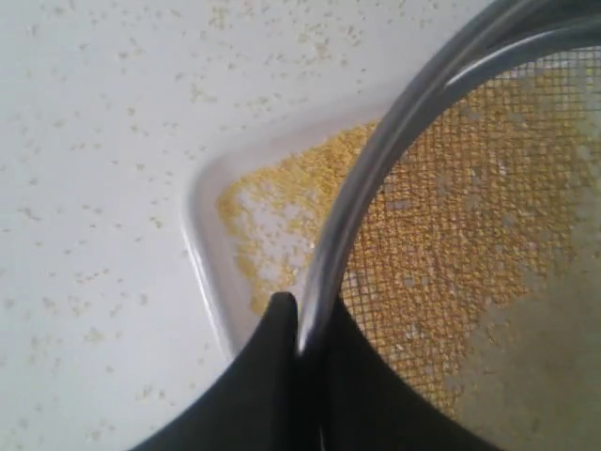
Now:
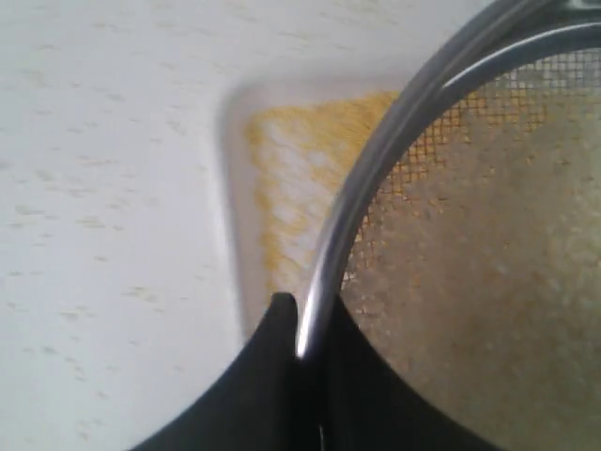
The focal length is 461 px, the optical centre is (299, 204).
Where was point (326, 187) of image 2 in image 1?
[304, 235]
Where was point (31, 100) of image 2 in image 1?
[15, 218]
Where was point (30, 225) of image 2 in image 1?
[34, 335]
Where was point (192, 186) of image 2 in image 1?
[177, 266]
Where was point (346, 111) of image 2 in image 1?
[311, 160]
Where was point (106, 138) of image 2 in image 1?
[88, 238]
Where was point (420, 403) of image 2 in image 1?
on the gripper
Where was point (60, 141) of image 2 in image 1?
[47, 251]
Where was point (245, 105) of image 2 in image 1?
[211, 177]
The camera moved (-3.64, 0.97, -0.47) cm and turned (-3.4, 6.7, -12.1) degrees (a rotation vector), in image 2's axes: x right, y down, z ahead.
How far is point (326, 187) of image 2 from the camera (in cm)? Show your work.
Match in image 1: (304, 235)
Lens distortion: small
With the camera's turn undone = (304, 235) rotated by (3.4, -6.7, 12.1) degrees = (247, 203)
Disparity in x = 247 - 326 = -79 px
Pixels from centre = 247 - 299 = -52 px
Depth = (focal length · move right - pixels from centre · move ahead) / disparity = (461 · (-3.64) - (-52) · (-0.47)) / (-79) = (-1678.04 - 24.44) / (-79) = -1702.48 / (-79) = 21.6 cm
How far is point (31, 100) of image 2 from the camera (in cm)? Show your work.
Match in image 1: (15, 218)
Lens distortion: small
With the camera's turn undone = (15, 218) rotated by (3.4, -6.7, 12.1) degrees = (-60, 120)
Disparity in x = -60 - 31 = -91 px
Pixels from centre = -60 - 299 = -359 px
Depth = (focal length · move right - pixels from centre · move ahead) / disparity = (461 · (-3.64) - (-359) · (-0.47)) / (-91) = (-1678.04 - 168.73) / (-91) = -1846.77 / (-91) = 20.3 cm
